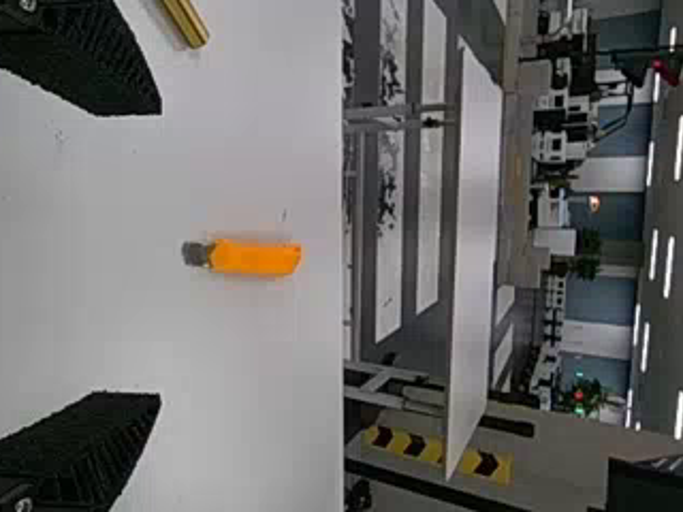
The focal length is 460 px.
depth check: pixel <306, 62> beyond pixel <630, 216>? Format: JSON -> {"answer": false}
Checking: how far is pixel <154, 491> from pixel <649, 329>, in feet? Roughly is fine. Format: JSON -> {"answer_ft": 38}
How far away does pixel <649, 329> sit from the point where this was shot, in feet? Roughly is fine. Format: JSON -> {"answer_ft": 32}
